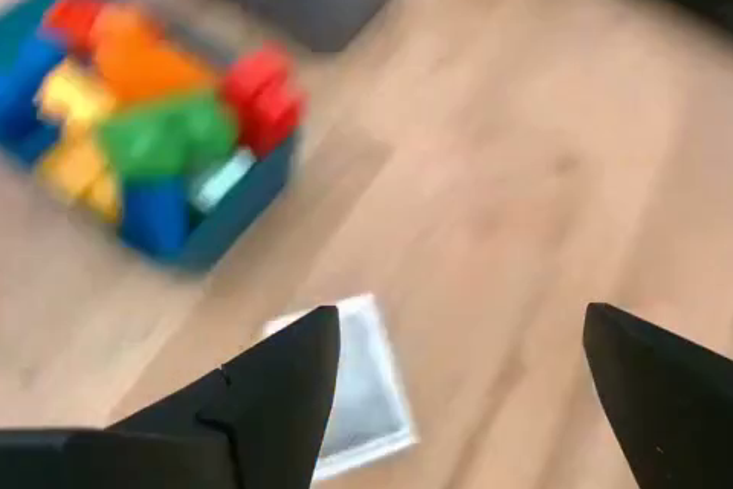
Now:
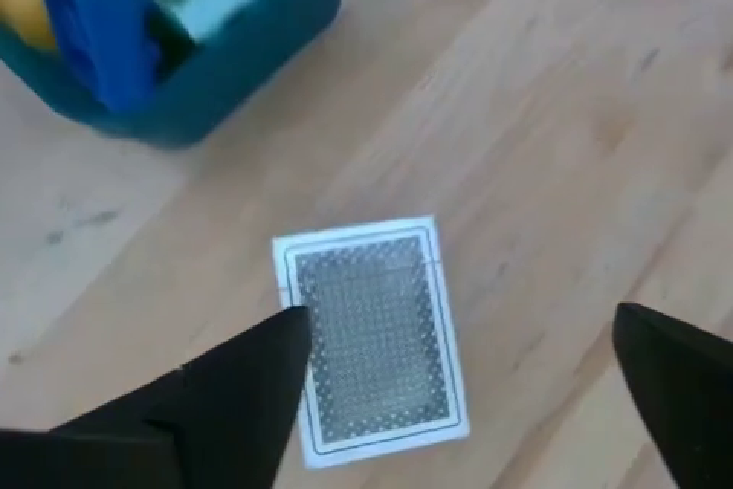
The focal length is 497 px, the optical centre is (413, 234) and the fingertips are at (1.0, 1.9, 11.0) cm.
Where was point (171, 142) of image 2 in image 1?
[192, 273]
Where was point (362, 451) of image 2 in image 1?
[341, 464]
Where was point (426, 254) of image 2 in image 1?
[370, 324]
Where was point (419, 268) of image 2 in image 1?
[366, 333]
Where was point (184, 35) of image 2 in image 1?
[199, 211]
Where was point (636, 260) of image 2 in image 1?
[516, 313]
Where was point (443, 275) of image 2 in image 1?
[386, 335]
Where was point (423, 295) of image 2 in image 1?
[372, 350]
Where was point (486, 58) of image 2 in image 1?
[394, 192]
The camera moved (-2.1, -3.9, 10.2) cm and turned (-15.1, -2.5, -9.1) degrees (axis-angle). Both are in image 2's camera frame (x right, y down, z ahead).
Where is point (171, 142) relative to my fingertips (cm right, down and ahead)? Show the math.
In image 1: (192, 273)
Lens distortion: small
With the camera's turn undone = (192, 273) rotated by (15.1, 2.5, 9.1) degrees = (220, 108)
Parallax in x = 220 - 171 = 49 px
Pixels from centre = 220 - 413 = -193 px
Depth = (focal length * move right - pixels from centre * move ahead) / parallax = (497 * (-2.1) - (-193) * 10.2) / 49 = (-1043.7 - (-1968.6)) / 49 = 924.9 / 49 = 18.9 cm
Right of the camera = (x - centre x) * depth / focal length = (171 - 413) * 18.9 / 497 = -9.2 cm
Down from the camera = (y - centre y) * depth / focal length = (142 - 234) * 18.9 / 497 = -3.5 cm
Offset = (right, down, depth) - fingertips = (-9.2, -3.5, 18.9) - (1.0, 1.9, 11.0) = (-10.2, -5.4, 7.9) cm
If I closed now, would that point be between the fingertips? no
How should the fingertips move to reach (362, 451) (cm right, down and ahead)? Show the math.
In image 1: (341, 464)
Lens distortion: small
With the camera's turn undone = (341, 464) rotated by (15.1, 2.5, 9.1) degrees = (345, 308)
Parallax in y = 308 - 451 = -143 px
Pixels from centre = 308 - 234 = 74 px
Depth = (focal length * move down - pixels from centre * move ahead) / parallax = (497 * (-3.9) - 74 * 10.2) / (-143) = (-1938.3 - 754.8) / (-143) = -2693.1 / (-143) = 18.8 cm
Right of the camera = (x - centre x) * depth / focal length = (362 - 413) * 18.8 / 497 = -1.9 cm
Down from the camera = (y - centre y) * depth / focal length = (451 - 234) * 18.8 / 497 = 8.2 cm
Offset = (right, down, depth) - fingertips = (-1.9, 8.2, 18.8) - (1.0, 1.9, 11.0) = (-2.9, 6.3, 7.8) cm
If I closed now, would that point be between the fingertips? no
